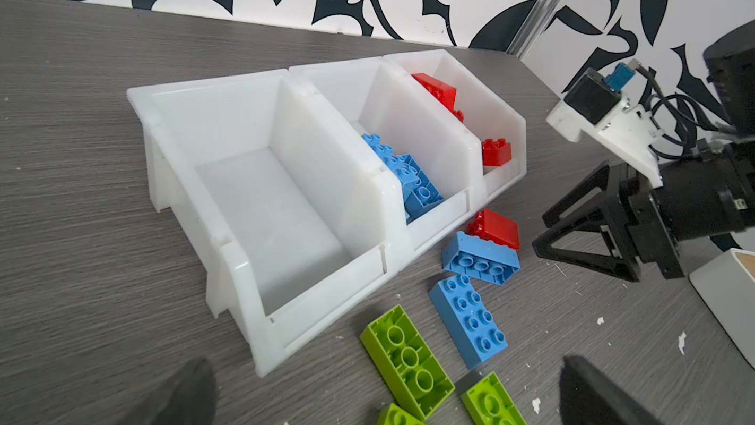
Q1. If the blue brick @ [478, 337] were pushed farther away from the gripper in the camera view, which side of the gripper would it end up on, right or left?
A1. right

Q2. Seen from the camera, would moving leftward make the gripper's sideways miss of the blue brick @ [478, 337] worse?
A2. yes

